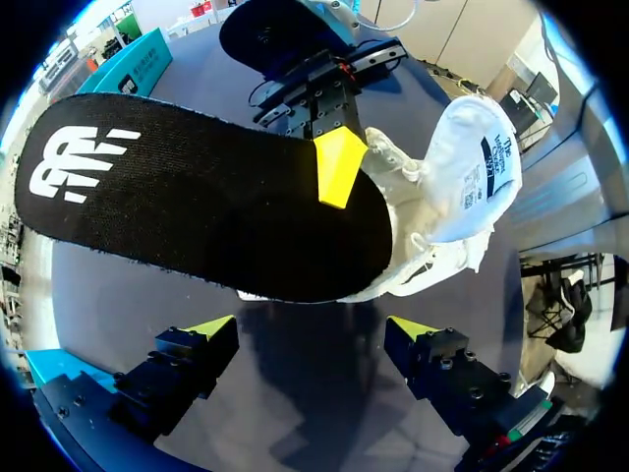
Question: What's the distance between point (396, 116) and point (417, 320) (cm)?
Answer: About 27.9 cm, straight-line.

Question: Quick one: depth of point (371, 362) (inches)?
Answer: 7.1 in, roughly.

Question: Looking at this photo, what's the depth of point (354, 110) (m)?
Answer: Roughly 0.100 m.

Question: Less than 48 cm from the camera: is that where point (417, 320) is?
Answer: Yes

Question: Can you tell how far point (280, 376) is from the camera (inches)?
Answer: Estimated at 6.9 in.

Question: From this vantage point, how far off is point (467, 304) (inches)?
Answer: Its depth is about 7.7 in.

